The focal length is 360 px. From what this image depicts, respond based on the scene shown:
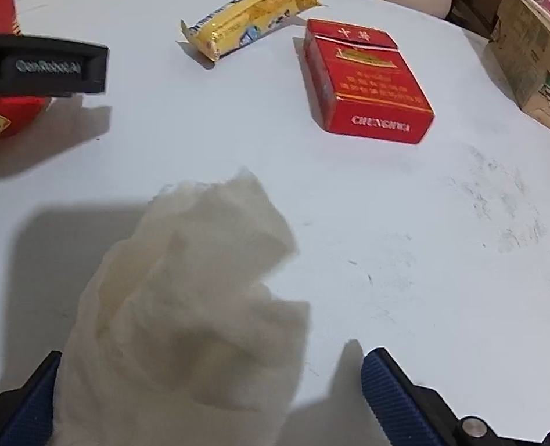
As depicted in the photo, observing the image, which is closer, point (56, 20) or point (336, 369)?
point (336, 369)

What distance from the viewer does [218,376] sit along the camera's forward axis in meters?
0.109

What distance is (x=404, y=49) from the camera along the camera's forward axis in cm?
24.7

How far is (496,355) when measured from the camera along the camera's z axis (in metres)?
0.126

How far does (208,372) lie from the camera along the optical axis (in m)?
0.109

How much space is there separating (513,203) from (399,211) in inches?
3.41

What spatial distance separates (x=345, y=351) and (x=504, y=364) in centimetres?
7.9

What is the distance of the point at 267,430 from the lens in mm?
102

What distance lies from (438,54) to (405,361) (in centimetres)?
25.6

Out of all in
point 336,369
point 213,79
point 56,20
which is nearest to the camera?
point 336,369

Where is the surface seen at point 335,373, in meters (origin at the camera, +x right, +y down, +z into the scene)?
(0.022, 0.051, 0.115)

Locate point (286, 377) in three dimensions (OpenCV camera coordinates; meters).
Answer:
(0.005, 0.051, 0.112)

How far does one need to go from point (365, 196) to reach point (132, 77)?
144 mm

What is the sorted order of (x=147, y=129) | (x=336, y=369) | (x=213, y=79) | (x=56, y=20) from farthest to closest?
(x=56, y=20), (x=213, y=79), (x=147, y=129), (x=336, y=369)

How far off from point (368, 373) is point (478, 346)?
0.197 ft

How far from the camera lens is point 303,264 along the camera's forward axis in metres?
0.135

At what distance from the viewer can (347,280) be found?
13.4cm

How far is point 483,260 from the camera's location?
0.151 m

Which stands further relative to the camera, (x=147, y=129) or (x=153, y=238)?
(x=147, y=129)

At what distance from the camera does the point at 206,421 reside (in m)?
0.100

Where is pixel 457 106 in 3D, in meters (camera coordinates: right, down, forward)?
(0.129, -0.082, 0.217)

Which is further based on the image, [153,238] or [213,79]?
[213,79]

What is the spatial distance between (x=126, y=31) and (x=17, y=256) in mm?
181
